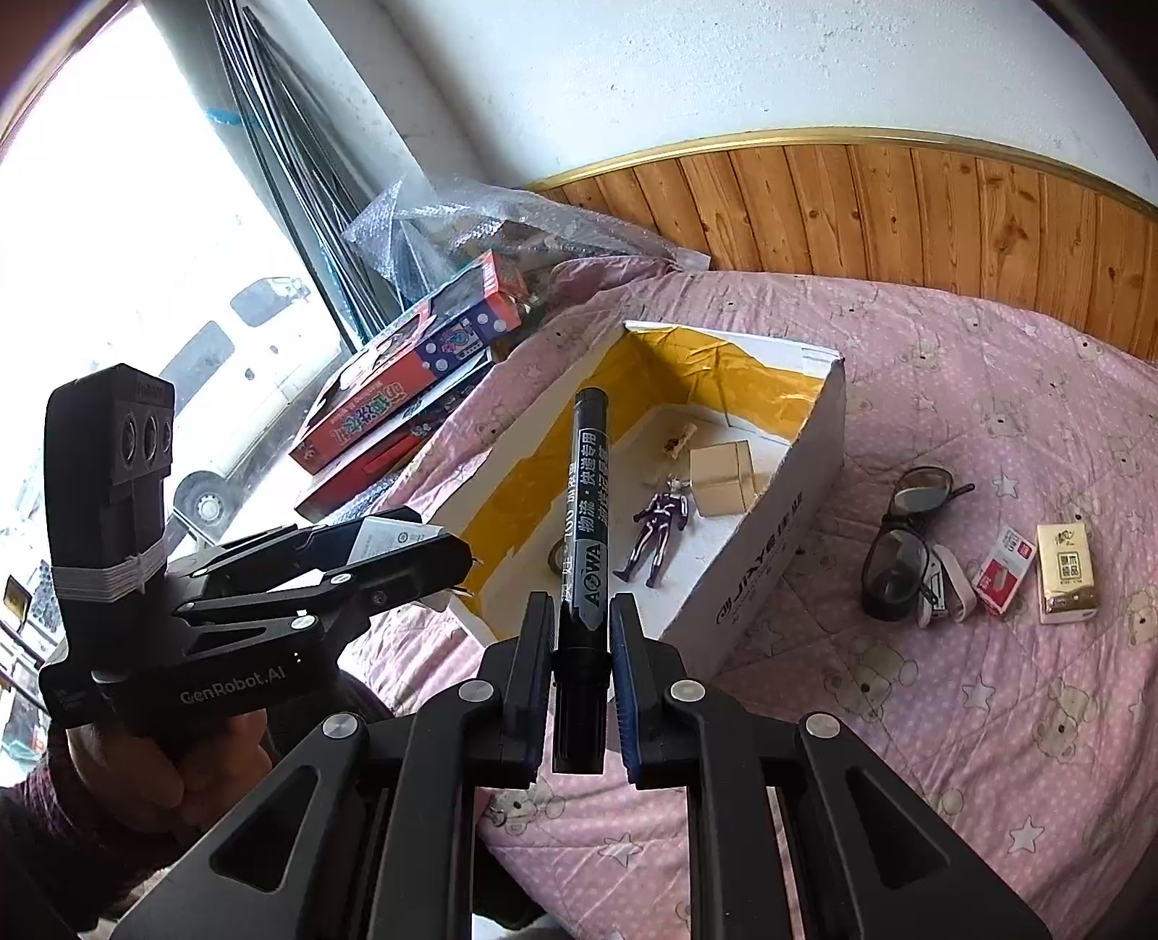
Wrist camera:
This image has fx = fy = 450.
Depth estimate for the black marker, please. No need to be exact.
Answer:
About 13 cm
